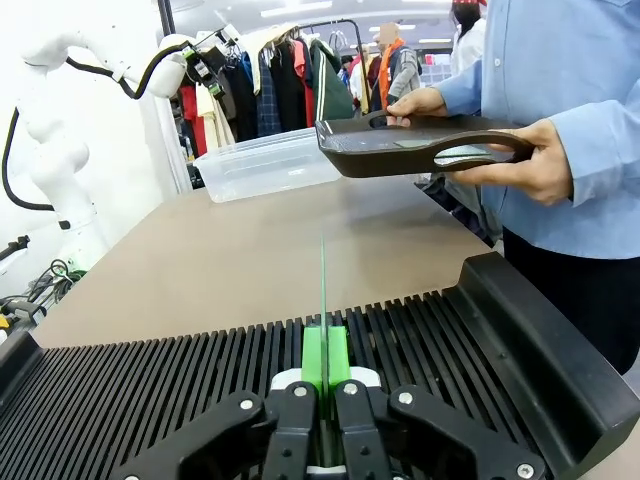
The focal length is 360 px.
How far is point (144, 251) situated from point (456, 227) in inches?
19.56

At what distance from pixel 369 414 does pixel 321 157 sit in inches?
26.29

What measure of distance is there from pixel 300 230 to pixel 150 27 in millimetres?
2182

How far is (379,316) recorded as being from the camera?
10.68 inches

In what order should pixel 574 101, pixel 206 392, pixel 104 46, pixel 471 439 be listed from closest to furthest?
1. pixel 471 439
2. pixel 206 392
3. pixel 574 101
4. pixel 104 46

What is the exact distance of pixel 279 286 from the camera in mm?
382

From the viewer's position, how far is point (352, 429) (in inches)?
3.46

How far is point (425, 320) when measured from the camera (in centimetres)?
25.5

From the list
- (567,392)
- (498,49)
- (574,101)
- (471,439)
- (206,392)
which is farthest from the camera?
(498,49)

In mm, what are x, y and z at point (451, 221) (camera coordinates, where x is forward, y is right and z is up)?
(456, 173, 34)

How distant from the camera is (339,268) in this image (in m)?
0.396

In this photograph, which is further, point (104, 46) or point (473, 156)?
point (104, 46)

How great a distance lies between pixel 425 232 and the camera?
1.438 feet

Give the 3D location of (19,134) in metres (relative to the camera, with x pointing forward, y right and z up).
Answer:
(1.558, -1.827, 0.686)

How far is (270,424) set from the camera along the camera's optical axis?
9.5cm

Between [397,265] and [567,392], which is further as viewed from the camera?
[397,265]

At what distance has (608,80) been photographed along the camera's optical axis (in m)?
0.264

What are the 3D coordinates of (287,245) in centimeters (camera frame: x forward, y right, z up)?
(48.3, -4.4, 0.3)

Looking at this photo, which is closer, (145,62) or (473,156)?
(473,156)

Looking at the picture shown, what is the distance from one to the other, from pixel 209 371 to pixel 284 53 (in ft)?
6.292

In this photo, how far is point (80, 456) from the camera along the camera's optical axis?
0.545ft

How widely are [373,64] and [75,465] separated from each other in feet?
12.680

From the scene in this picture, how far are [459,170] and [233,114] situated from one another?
69.76 inches
